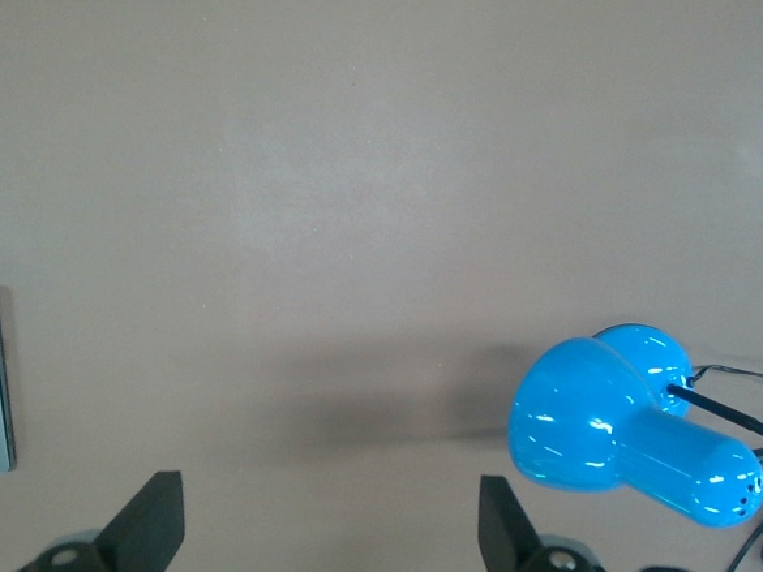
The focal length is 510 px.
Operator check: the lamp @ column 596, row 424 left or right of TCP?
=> right
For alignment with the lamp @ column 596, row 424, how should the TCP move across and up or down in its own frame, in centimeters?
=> right: 15.7 / down: 3.6
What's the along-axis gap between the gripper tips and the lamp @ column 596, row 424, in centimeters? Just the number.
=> 15.3
